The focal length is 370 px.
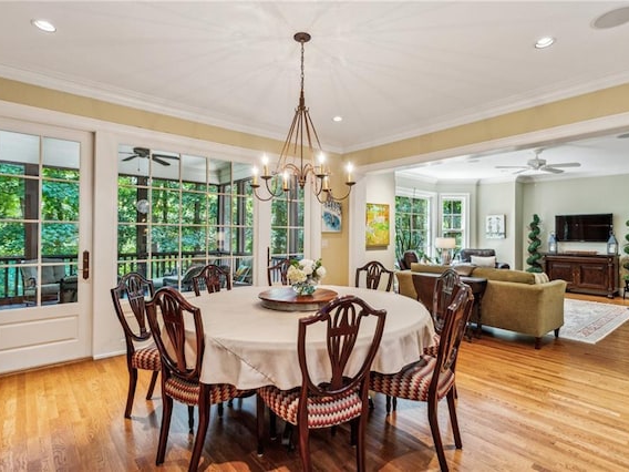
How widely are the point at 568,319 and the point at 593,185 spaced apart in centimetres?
435

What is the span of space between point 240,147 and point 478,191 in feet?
22.8

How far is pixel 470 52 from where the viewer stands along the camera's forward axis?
284 cm

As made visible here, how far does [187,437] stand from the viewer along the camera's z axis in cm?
233

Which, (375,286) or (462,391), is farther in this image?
(375,286)

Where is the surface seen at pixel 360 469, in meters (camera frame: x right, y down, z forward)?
(0.23, 1.18, 1.84)

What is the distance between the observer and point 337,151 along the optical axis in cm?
568

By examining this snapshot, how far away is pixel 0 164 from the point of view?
10.6 ft

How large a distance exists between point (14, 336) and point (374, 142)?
4640mm

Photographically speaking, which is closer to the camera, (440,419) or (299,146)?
(440,419)

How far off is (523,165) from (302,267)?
652cm

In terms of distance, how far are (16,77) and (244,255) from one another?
279 cm

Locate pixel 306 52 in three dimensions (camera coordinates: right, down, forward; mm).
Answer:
(-64, -1432, 2861)

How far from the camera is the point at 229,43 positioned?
2745mm

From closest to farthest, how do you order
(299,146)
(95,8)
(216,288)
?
(95,8) < (216,288) < (299,146)

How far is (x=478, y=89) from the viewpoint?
3535 mm

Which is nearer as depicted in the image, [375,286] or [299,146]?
[375,286]

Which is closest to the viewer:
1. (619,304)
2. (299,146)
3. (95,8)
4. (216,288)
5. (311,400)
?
(311,400)

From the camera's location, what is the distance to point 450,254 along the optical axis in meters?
8.59

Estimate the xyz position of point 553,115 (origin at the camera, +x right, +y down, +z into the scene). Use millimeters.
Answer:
(2335, -1175, 3529)

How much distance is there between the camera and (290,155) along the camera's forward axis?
5.20 metres

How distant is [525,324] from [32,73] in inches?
215

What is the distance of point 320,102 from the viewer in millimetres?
3945
